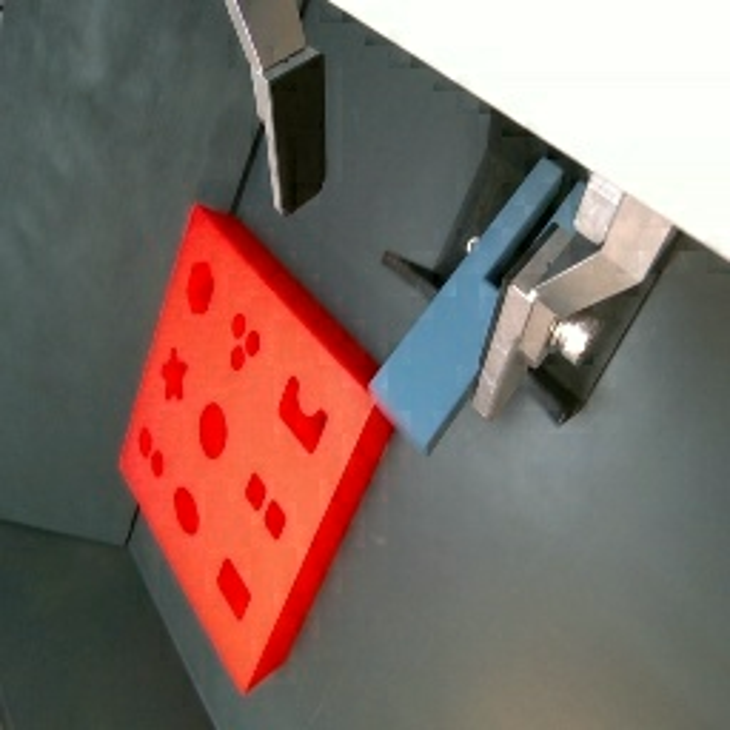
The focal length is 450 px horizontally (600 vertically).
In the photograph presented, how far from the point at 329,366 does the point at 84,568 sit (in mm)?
395

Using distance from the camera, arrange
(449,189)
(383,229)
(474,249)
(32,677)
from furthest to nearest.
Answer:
(32,677)
(383,229)
(449,189)
(474,249)

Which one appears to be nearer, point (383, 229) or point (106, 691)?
point (383, 229)

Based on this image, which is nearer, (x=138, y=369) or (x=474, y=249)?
(x=474, y=249)

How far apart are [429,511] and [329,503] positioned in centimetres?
7.4

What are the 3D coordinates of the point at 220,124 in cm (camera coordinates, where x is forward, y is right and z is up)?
(40.7, -12.4, 16.8)

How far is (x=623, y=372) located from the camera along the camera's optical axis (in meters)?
0.262

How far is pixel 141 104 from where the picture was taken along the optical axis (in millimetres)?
391

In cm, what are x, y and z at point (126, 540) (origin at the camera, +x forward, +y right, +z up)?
(55.1, -28.6, -16.1)

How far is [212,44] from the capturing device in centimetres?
38.4

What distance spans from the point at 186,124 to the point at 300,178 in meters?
0.310

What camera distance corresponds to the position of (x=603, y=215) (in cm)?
9.4

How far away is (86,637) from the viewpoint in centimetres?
47.0

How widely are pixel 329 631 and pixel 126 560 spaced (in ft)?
0.987

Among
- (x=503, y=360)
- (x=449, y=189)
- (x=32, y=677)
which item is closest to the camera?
(x=503, y=360)

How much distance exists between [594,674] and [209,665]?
1.223 feet

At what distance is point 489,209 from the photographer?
0.977 feet

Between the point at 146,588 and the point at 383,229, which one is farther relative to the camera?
the point at 146,588

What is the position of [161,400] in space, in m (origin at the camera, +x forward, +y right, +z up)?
(0.429, -0.188, -0.024)

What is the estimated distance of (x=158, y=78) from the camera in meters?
0.386

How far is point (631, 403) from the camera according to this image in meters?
0.260

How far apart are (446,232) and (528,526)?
16.2 centimetres

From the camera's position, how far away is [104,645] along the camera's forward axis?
47.1cm
